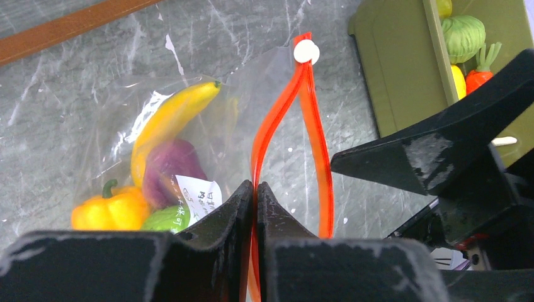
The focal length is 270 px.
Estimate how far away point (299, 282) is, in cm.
3.1
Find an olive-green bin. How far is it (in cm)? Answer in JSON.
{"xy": [393, 25], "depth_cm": 40.6}
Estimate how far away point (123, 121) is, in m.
0.328
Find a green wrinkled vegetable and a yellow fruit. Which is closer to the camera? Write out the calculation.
Green wrinkled vegetable: at (464, 31), depth ≈ 47.4 cm
Yellow fruit: at (189, 100), depth ≈ 28.7 cm
Comparison: 28.7 < 47.4
Closer to the camera: yellow fruit
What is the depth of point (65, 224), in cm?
29.4
